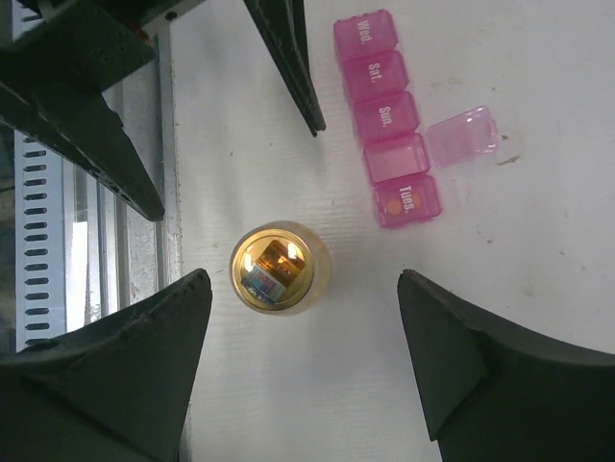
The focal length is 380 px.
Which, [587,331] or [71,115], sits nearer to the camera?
[71,115]

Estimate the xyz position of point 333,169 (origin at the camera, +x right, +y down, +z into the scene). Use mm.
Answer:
(17, -45, 262)

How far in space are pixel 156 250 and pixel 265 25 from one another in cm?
18.3

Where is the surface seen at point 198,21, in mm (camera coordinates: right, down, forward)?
(-83, -159, 278)

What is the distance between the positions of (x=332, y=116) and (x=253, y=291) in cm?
15.4

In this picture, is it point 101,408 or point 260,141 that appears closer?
point 101,408

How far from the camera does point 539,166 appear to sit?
0.829ft

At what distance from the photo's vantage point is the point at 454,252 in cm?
25.2

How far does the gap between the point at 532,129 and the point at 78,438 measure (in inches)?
11.51

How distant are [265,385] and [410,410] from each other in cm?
9.8

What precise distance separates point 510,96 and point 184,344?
26.2 cm

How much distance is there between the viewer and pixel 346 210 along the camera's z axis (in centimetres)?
25.9

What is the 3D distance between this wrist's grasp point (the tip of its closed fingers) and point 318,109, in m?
0.077

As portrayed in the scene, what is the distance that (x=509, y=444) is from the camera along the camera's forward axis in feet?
0.237

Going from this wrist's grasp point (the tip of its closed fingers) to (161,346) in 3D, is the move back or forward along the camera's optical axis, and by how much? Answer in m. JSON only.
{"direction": "back", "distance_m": 0.049}

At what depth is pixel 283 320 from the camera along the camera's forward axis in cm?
25.6

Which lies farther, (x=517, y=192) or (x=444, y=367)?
(x=517, y=192)

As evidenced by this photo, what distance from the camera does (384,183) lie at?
0.239 m

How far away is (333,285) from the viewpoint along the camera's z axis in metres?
0.256

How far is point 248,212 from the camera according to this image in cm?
26.4

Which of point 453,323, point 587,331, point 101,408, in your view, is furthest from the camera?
point 587,331

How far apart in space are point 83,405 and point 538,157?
0.284 metres

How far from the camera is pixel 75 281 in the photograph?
27.1cm

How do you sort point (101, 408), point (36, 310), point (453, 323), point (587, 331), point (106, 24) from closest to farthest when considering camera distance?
1. point (101, 408)
2. point (453, 323)
3. point (106, 24)
4. point (587, 331)
5. point (36, 310)

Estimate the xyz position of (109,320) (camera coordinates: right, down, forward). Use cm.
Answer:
(-5.0, 2.2, 9.3)

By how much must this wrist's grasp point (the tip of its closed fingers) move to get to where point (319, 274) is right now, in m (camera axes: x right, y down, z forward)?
(0.006, 0.000, 0.014)

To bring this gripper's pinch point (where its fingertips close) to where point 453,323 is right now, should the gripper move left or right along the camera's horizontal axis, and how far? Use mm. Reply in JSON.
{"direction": "right", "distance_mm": 39}
